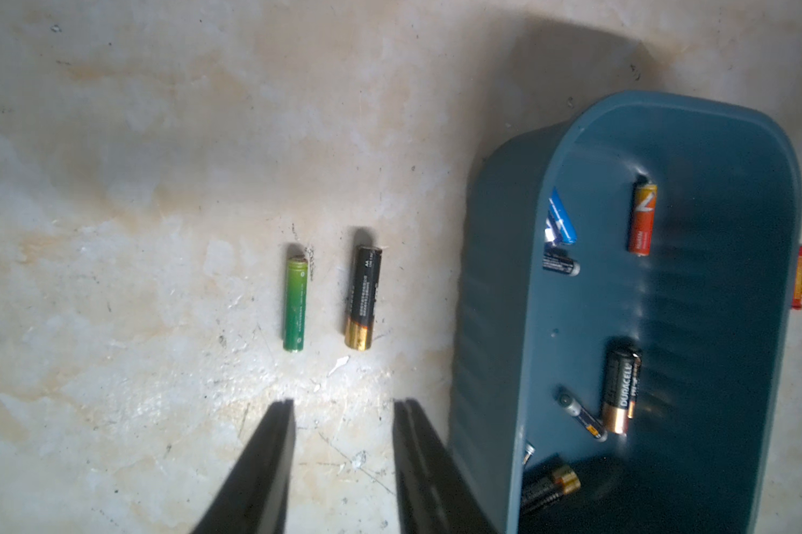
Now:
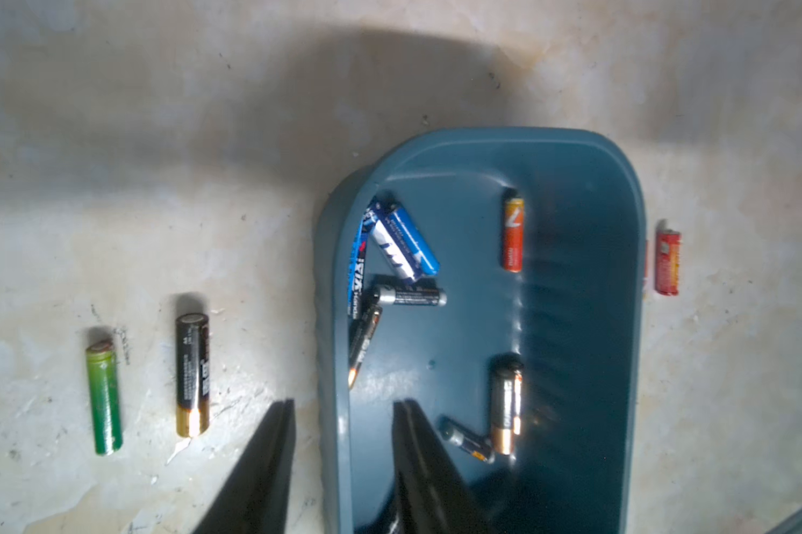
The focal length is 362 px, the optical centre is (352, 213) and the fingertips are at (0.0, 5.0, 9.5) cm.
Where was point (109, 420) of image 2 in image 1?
[300, 322]
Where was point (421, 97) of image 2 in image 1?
[569, 81]
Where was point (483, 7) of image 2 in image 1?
[631, 4]
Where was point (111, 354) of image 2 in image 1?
[305, 266]
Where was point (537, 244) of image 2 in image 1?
[667, 230]
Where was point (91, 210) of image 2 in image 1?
[303, 144]
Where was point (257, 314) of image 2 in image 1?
[413, 256]
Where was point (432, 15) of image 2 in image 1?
[586, 8]
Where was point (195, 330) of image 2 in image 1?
[375, 256]
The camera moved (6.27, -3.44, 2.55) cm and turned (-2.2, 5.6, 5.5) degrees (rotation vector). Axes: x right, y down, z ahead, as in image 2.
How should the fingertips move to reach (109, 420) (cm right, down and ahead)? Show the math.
Match in image 1: (300, 322)
Lens distortion: small
With the camera's turn undone = (300, 322) rotated by (2.2, -5.6, -5.5) degrees = (274, 315)
Disparity in x = 274 - 109 = 165 px
Pixels from centre = 274 - 352 = -78 px
Depth = (focal length · move right - pixels from centre · move ahead) / disparity = (362 · 6.27 - (-78) · 2.55) / 165 = (2269.74 - (-198.9)) / 165 = 2468.64 / 165 = 15.0 cm
Right of the camera ≈ -10.1 cm
Down from the camera ≈ 8.1 cm
Offset = (right, down, depth) - fingertips = (-10.1, 8.1, 15.0) - (0.0, 5.0, 9.5) = (-10.1, 3.1, 5.5) cm
Is that point where the fingertips would close? no
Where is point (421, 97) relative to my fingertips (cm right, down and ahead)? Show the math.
Match in image 1: (569, 81)
Lens distortion: small
With the camera's turn undone = (569, 81) rotated by (2.2, -5.6, -5.5) degrees = (513, 54)
Disparity in x = 513 - 421 = 92 px
Pixels from centre = 513 - 352 = 161 px
Depth = (focal length · move right - pixels from centre · move ahead) / disparity = (362 · 6.27 - 161 · 2.55) / 92 = (2269.74 - 410.55) / 92 = 1859.19 / 92 = 20.2 cm
Right of the camera ≈ 3.8 cm
Down from the camera ≈ -6.1 cm
Offset = (right, down, depth) - fingertips = (3.8, -6.1, 20.2) - (0.0, 5.0, 9.5) = (3.8, -11.1, 10.7) cm
Is that point where the fingertips would close? no
